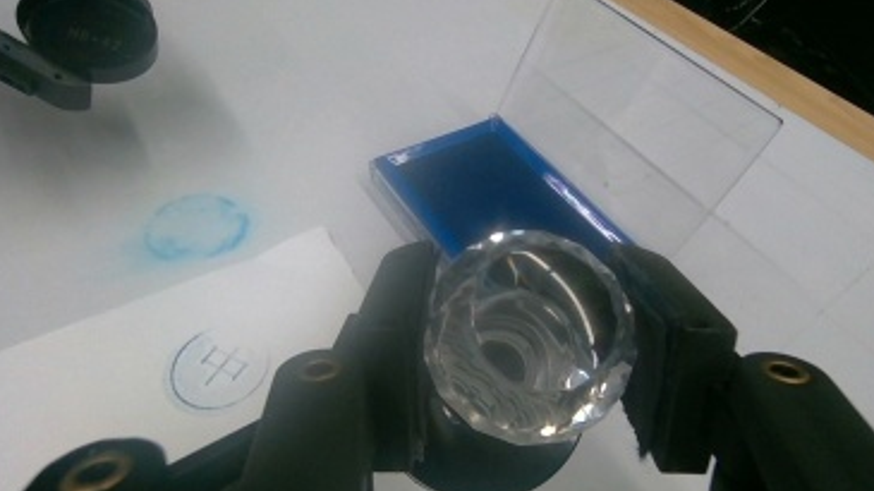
From which side should air be blown at the white paper seen at [152, 372] to move it toward the photo's middle, left or right? -> Left.
If the two vertical halves of the frame changed places, would the round blue imprint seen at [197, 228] be found to the right of the centre line? -> Yes.
